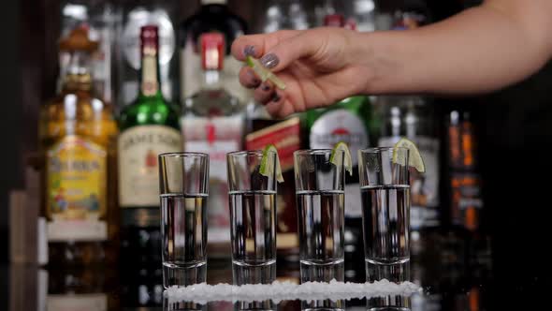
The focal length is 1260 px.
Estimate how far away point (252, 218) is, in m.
1.04
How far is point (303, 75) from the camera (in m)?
1.25
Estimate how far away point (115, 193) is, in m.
1.51
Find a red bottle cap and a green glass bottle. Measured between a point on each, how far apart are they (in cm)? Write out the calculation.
Red bottle cap: pixel (212, 51), depth ≈ 143.6 cm
Green glass bottle: pixel (142, 156), depth ≈ 145.8 cm
Offset in the image plane ≈ 14.6 cm
Depth offset = 145.8 − 143.6 = 2.2 cm
Straight-line distance = √(offset in the image plane² + depth offset²) = √(14.6² + 2.2²) = 14.8 cm
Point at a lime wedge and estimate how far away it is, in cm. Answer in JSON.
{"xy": [264, 72], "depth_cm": 110.0}
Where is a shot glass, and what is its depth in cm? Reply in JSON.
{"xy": [183, 216], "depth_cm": 104.1}
